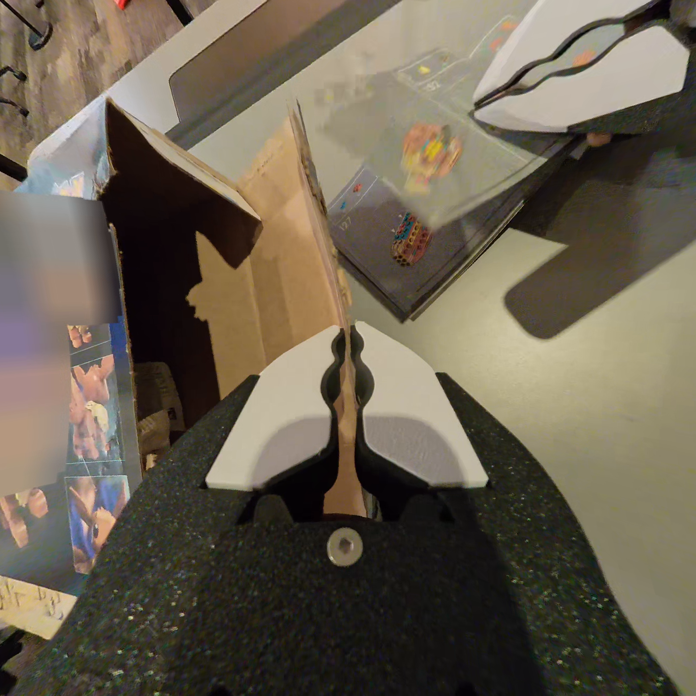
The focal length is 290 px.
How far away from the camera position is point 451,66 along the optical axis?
225mm

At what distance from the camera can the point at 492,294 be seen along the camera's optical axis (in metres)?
0.217

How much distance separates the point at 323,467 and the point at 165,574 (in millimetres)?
34

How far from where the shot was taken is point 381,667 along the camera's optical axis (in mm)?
38

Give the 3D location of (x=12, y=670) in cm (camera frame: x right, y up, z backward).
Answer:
(-157.4, -151.5, -137.0)

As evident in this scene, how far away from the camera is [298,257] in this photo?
155mm

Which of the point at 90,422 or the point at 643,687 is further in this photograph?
the point at 90,422

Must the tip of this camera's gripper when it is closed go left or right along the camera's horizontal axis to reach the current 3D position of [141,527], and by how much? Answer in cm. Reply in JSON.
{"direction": "left", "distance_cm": 3.9}

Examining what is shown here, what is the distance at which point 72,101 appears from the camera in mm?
2055

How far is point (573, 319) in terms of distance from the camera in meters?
0.199

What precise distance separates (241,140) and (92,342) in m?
0.299

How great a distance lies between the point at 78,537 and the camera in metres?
0.145

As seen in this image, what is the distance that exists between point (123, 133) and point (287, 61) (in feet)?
0.946

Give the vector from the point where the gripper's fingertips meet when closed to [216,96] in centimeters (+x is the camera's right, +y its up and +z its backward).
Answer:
(-15.4, 28.7, -20.1)

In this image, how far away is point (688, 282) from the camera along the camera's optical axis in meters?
0.183

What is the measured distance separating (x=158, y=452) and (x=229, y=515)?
7.28 inches

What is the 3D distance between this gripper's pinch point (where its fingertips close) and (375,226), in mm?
144

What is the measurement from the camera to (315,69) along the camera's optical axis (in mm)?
307

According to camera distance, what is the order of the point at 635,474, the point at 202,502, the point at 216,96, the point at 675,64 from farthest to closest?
1. the point at 216,96
2. the point at 635,474
3. the point at 675,64
4. the point at 202,502

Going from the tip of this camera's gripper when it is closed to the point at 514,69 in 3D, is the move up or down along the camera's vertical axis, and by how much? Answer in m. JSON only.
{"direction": "up", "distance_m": 0.138}

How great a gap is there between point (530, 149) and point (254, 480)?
0.827 feet

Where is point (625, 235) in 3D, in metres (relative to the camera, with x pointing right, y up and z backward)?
(0.188, 0.077, -0.198)

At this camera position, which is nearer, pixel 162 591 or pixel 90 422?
pixel 162 591

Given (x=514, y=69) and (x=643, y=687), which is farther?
(x=514, y=69)

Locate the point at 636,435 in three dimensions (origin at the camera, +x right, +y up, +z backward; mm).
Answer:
(176, -53, -178)

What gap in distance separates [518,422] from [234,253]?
0.219m

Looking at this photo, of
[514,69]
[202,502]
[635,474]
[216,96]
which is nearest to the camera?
[202,502]
